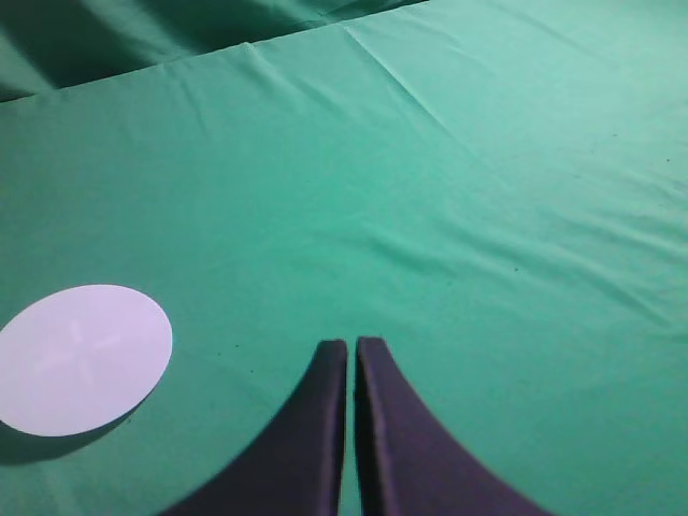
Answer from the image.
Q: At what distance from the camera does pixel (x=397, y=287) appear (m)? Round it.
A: The depth is 0.40m.
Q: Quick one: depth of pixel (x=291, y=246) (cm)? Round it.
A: Its depth is about 44cm.
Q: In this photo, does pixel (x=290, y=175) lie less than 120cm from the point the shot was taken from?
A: Yep.
